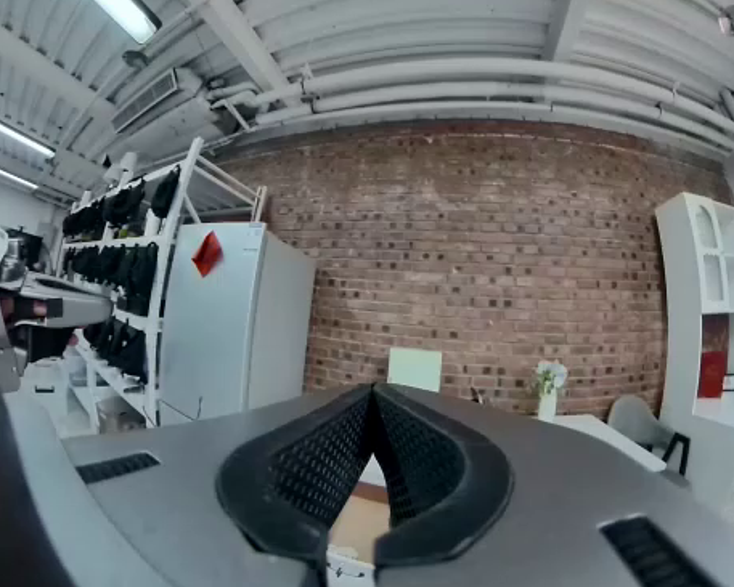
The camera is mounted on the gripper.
further back: the surface at (252, 82) or the surface at (569, 74) ... the surface at (252, 82)
true distance the surface at (177, 297) to the surface at (248, 114) ... 139.8cm
the surface at (177, 297) or the surface at (326, 283) in front ... the surface at (177, 297)
the surface at (326, 283) to the surface at (252, 82) dist ... 146.5cm
spatial distance the surface at (537, 404) to the surface at (201, 135) ... 299.9cm
depth to the surface at (248, 114) ... 139.4cm
the surface at (201, 135) observed depth ... 156.4cm
